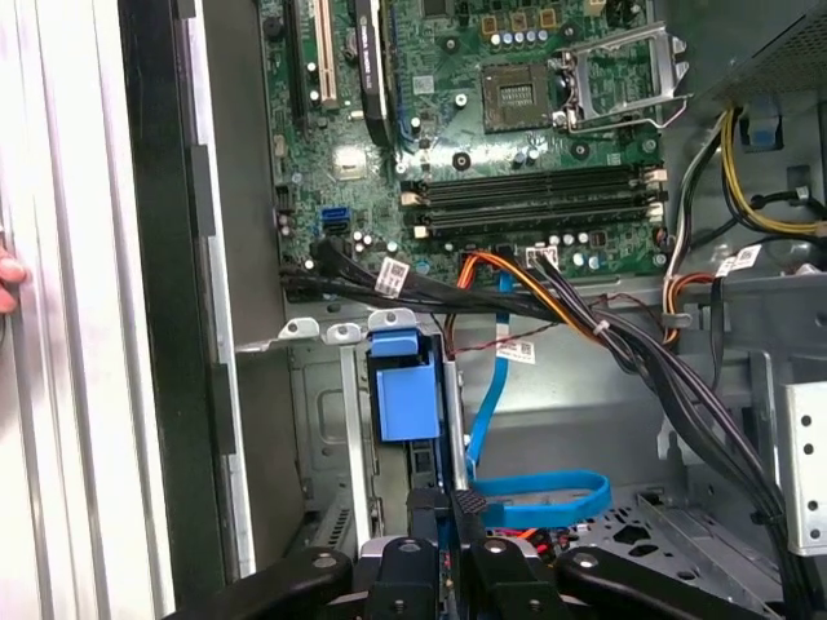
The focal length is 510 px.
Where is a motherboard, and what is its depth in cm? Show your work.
Location: (429, 145)
Edges: (272, 140), (658, 140)
Apparent size = 658 − 272 = 386 px
Actual size ≈ 24.5 cm
Depth = focal length × actual size / apparent size = 510 × 24.5 / 386 = 32.4 cm
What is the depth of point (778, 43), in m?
0.23
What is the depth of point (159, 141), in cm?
17.2
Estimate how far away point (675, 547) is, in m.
0.27
